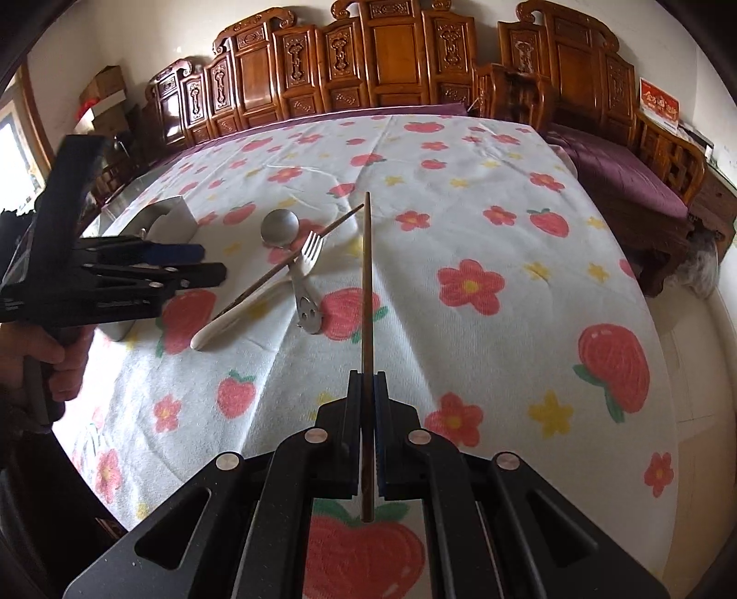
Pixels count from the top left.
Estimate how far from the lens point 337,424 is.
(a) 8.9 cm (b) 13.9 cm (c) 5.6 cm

(a)

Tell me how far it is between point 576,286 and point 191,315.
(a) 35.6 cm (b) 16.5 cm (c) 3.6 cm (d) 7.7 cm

(a)

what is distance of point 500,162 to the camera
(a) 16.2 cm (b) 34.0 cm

(b)

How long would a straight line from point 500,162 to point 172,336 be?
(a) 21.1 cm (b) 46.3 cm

(b)

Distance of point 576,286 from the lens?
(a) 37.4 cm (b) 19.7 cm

(b)

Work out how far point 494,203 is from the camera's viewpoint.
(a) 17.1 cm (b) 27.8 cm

(b)

